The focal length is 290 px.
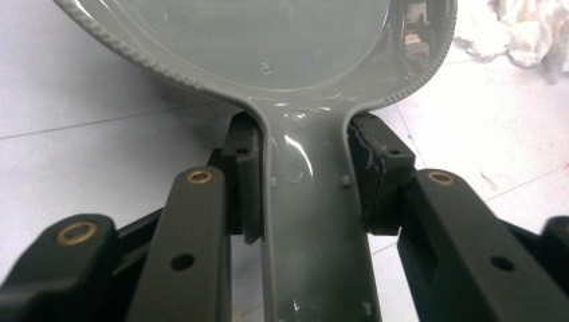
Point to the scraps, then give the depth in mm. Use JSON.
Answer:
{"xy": [517, 30], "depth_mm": 223}

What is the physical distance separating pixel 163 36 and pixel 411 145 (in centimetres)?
13.8

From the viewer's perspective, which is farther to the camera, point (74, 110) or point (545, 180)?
point (545, 180)

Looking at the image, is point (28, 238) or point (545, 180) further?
point (545, 180)

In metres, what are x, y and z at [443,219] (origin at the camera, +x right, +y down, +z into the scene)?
(0.035, 0.013, 0.065)

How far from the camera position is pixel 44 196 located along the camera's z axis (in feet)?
0.35

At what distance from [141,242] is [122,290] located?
0.48 inches

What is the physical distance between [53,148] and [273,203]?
0.09 metres

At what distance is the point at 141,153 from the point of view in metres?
0.12

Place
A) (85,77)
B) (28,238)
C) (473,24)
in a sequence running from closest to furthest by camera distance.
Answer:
1. (28,238)
2. (85,77)
3. (473,24)

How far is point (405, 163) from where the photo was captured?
0.266ft

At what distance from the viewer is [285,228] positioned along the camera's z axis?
0.289 feet

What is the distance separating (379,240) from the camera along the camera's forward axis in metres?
0.14

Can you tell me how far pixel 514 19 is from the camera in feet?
0.77

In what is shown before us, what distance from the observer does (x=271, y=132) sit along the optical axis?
100mm

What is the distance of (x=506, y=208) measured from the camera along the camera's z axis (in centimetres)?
17.3

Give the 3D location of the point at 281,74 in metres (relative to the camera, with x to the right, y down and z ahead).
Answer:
(-0.002, -0.039, 0.130)

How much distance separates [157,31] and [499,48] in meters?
0.24
